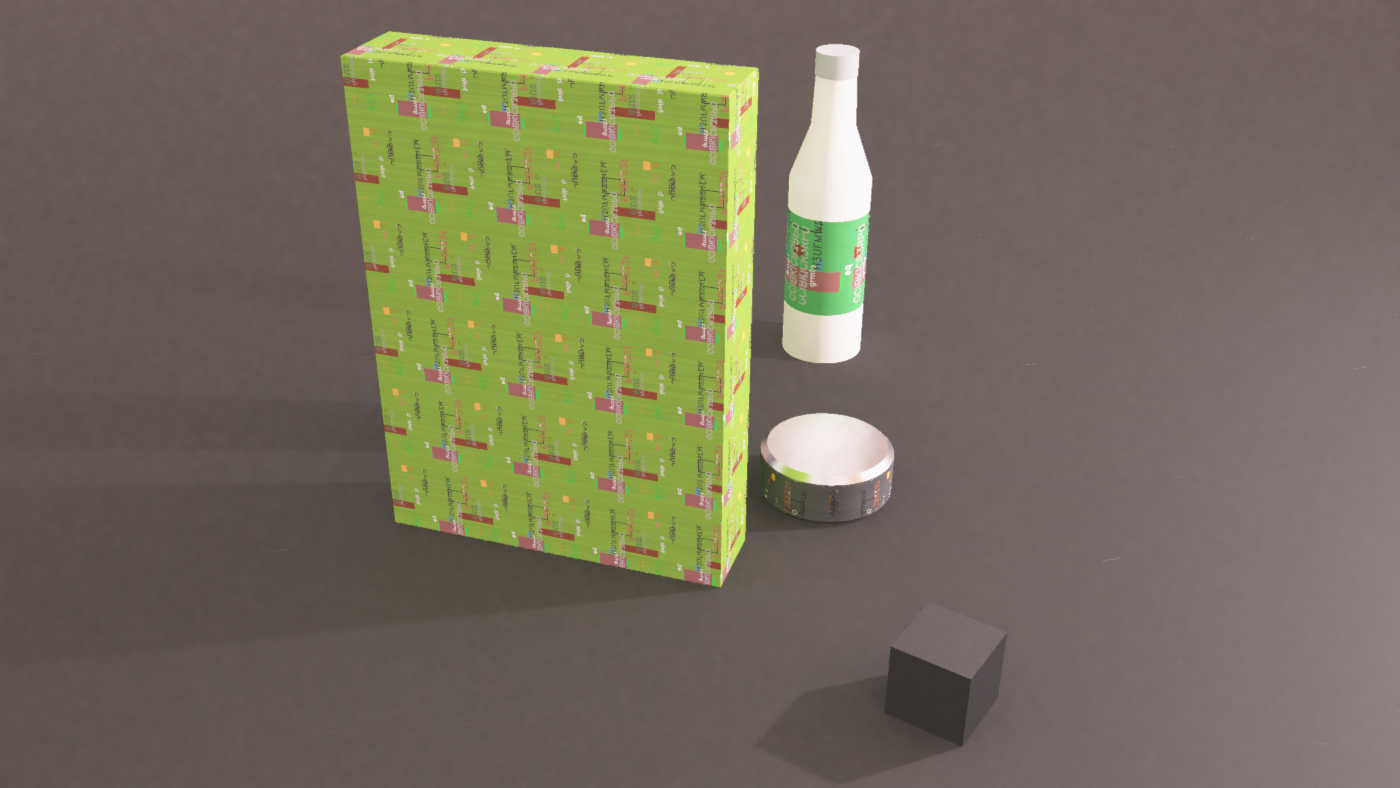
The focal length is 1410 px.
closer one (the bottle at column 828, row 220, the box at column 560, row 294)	the box
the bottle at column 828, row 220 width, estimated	2.3 inches
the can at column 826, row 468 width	3.2 inches
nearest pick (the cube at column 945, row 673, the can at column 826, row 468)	the cube
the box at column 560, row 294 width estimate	8.6 inches
